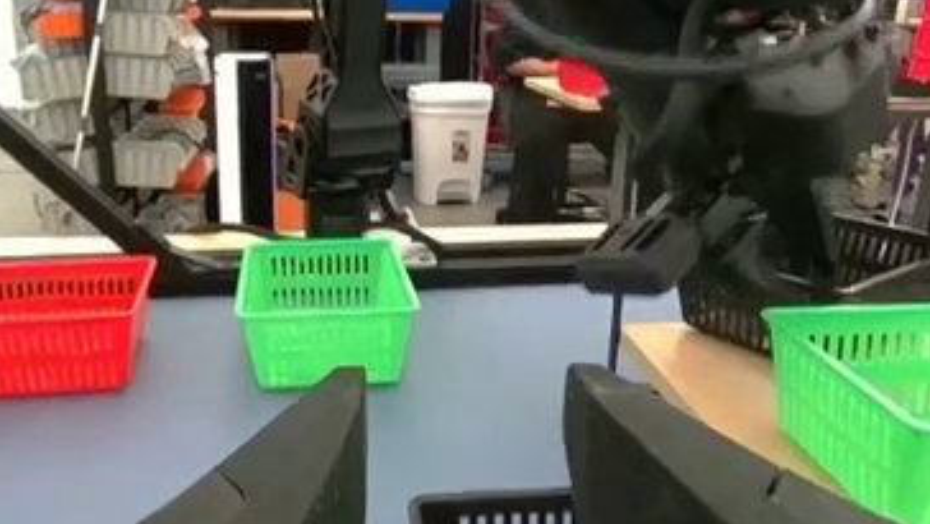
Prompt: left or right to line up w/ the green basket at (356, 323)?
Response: Left.

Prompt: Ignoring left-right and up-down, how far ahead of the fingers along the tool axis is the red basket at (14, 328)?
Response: Roughly 33.3 cm.

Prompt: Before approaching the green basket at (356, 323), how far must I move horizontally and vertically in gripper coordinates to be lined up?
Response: 2.8 cm left and 15.6 cm down.

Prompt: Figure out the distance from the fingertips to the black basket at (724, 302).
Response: Roughly 37.9 cm.

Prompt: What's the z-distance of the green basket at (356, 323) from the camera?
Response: Roughly 49.6 cm.

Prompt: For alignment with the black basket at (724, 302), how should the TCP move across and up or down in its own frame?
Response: 17.2 cm right and 12.5 cm down.

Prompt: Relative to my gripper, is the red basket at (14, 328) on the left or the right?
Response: Left.

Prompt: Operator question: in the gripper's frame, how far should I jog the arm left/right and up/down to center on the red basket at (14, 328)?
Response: 22.4 cm left and 15.0 cm down.

